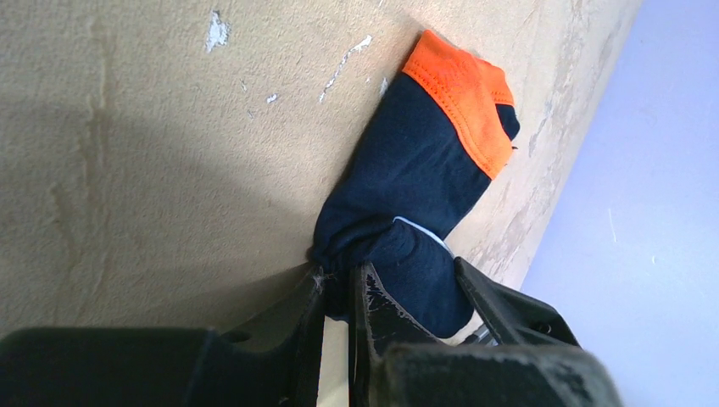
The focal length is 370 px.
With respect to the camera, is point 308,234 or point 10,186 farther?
point 308,234

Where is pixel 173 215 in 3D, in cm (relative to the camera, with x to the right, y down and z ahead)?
(-4.9, 0.2, 9.3)

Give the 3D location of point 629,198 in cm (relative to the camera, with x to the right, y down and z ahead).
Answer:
(45.3, -1.4, 61.8)

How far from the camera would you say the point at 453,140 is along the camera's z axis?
158mm

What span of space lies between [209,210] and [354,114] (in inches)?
2.46

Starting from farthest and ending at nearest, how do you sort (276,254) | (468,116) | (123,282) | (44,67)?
(468,116) → (276,254) → (123,282) → (44,67)

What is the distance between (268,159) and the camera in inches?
4.36

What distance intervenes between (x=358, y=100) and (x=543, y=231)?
625 mm

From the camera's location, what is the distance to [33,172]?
0.068 metres

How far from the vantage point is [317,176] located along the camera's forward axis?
0.431ft

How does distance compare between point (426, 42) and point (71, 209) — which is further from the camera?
point (426, 42)

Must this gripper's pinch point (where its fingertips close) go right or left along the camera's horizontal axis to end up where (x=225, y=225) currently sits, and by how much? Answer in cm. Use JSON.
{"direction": "left", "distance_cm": 3.4}

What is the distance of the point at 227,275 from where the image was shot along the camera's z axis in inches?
4.53

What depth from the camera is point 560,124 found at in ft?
1.403

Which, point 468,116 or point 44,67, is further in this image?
point 468,116

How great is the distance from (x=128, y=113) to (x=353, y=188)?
80 mm

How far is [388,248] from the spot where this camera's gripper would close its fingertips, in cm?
1.9

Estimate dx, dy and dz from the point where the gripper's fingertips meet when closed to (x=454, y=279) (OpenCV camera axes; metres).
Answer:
(0.052, 0.011, 0.032)

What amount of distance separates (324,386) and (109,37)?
18.4cm

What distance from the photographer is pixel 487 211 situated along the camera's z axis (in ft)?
1.056

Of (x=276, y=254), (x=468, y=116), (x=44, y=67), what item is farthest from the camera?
(x=468, y=116)

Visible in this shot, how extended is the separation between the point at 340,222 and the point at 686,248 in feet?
2.230

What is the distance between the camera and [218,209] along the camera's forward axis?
0.340 feet

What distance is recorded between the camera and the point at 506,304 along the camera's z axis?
180mm

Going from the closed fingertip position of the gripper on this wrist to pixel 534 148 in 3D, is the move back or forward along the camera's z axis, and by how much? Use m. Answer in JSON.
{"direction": "forward", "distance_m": 0.224}

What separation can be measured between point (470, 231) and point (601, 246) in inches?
18.82

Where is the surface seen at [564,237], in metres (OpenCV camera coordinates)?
(0.373, 0.057, 0.678)
